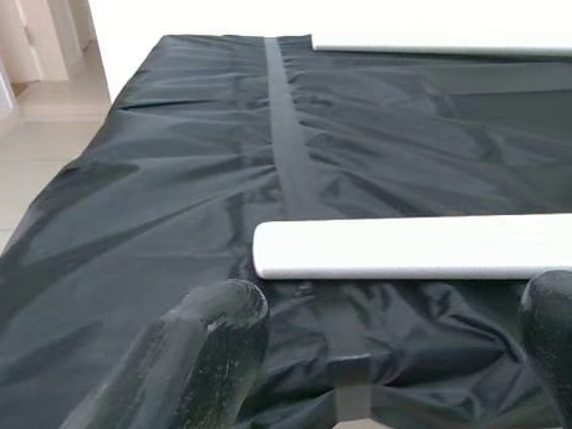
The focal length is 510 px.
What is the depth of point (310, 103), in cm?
41.1
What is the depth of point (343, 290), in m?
0.211
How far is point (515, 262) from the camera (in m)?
0.203
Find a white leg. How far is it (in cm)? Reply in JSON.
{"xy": [496, 246], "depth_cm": 20.6}
